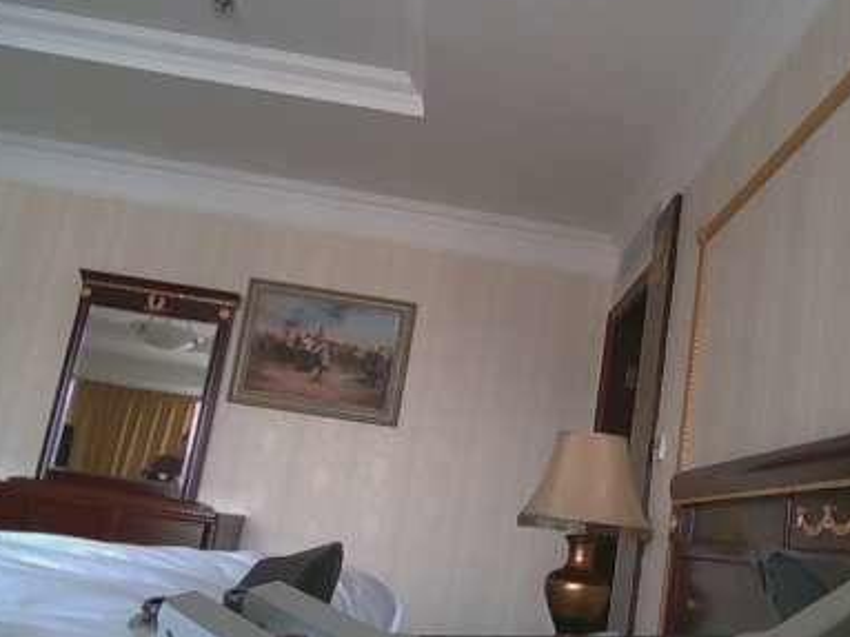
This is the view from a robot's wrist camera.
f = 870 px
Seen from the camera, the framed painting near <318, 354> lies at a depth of 3.99 metres.
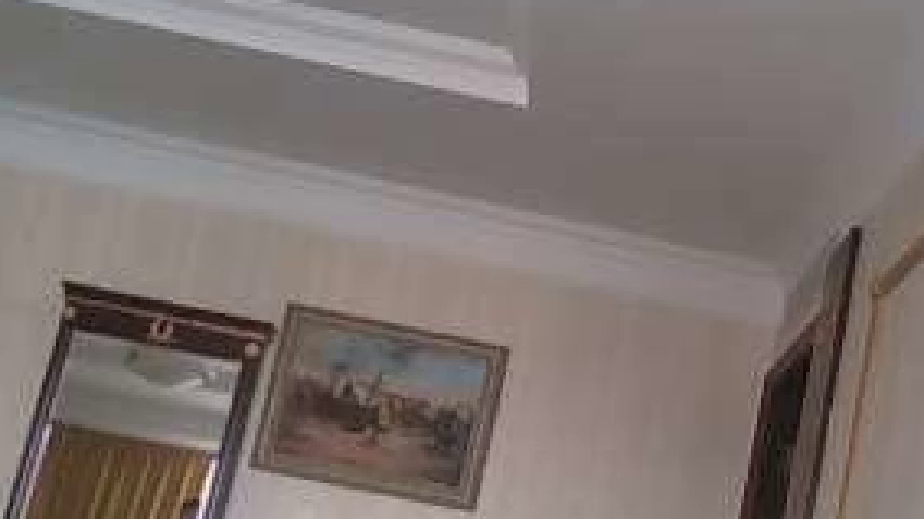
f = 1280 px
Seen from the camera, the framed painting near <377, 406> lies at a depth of 4.39 metres.
